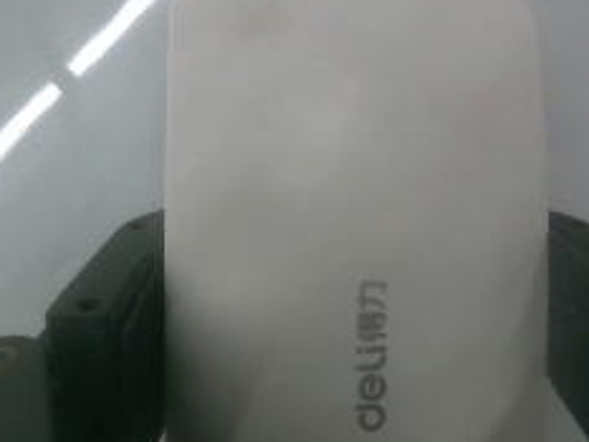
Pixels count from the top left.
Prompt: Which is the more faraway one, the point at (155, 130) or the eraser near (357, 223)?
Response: That would be the point at (155, 130).

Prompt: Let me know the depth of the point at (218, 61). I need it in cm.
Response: Depth: 8.5cm.

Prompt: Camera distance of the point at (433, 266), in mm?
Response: It's about 86mm away.

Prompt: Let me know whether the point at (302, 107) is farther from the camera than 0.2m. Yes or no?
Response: no

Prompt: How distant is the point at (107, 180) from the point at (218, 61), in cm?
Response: Roughly 5.8cm.

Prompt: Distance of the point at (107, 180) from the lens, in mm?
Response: Approximately 130mm.

